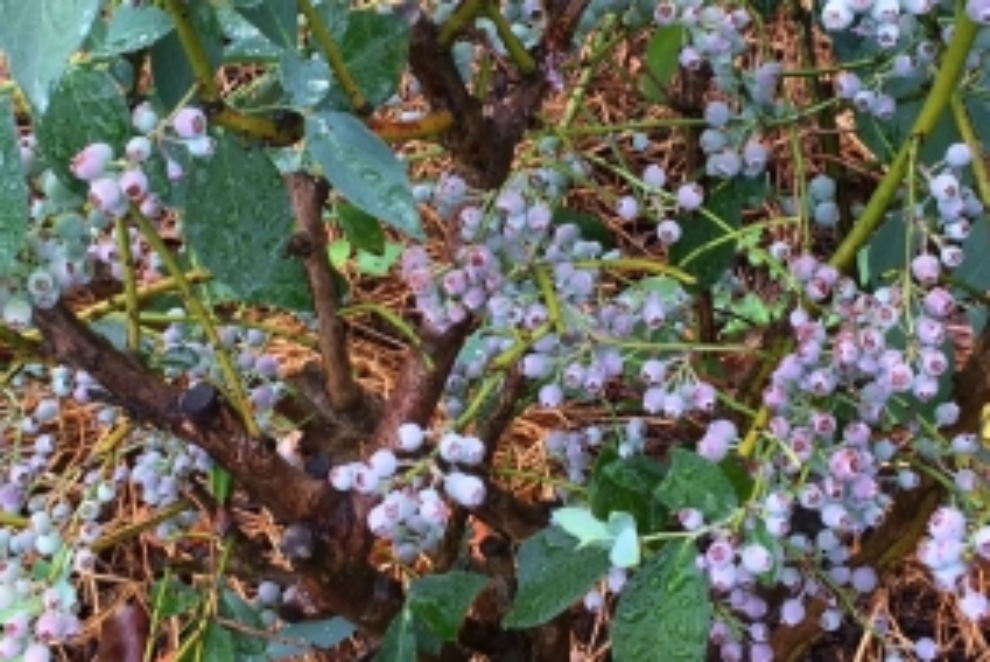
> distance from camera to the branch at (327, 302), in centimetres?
around 73.6cm
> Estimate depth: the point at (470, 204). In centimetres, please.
around 74.9cm
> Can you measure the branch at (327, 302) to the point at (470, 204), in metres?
around 0.053m
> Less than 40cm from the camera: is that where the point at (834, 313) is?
no
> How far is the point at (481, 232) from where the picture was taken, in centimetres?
around 73.5cm
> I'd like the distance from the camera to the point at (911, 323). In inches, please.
around 26.7in
